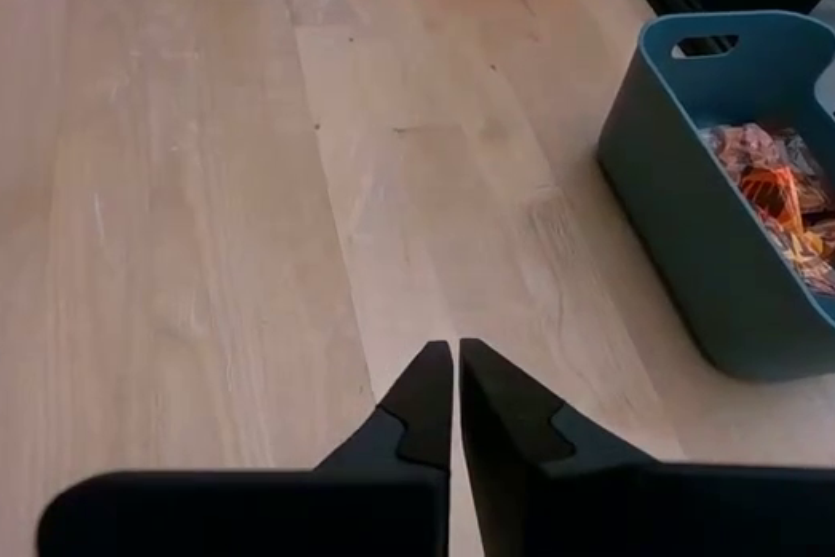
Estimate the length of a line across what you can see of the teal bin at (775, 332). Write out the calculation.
Actual size ≈ 20.0 cm
Edge pixels: (681, 14), (834, 371)
Apparent size = √((834 - 681)² + (371 - 14)²) = 388 px
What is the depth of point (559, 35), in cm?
39.4
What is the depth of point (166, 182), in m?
0.277
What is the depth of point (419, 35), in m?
0.369
